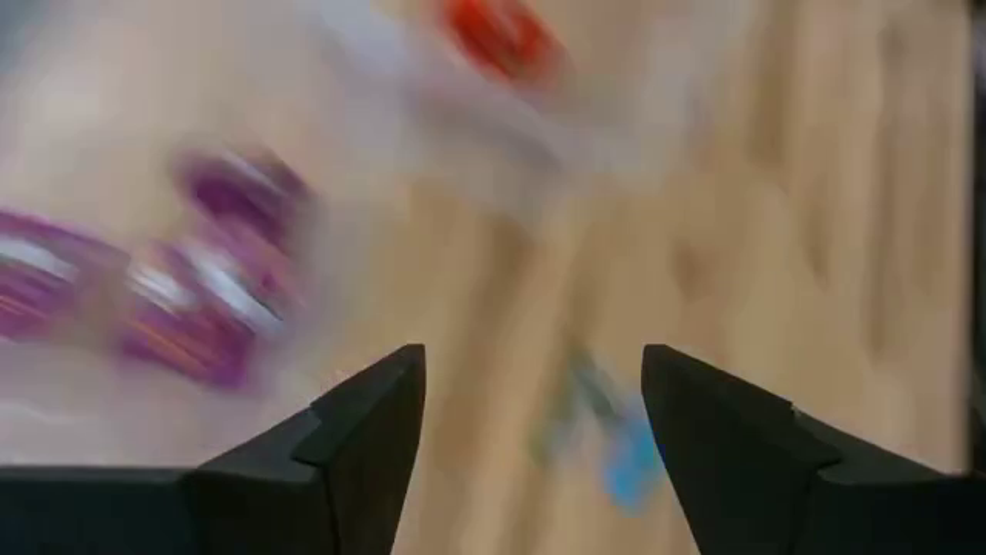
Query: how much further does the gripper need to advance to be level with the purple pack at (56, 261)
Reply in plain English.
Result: Depth-wise, along the approach, the purple pack at (56, 261) lies in front of the fingers by 17.4 centimeters.
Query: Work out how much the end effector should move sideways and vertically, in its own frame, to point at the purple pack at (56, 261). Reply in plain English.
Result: Aligning the claw with the purple pack at (56, 261) in gripper coordinates takes 26.5 centimeters to the left and 3.1 centimeters down.
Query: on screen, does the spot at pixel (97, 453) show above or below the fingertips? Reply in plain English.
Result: The spot at pixel (97, 453) appears below the fingertips in the photo.
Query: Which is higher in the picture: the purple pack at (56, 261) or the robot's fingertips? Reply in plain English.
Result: The purple pack at (56, 261) is higher in the picture.
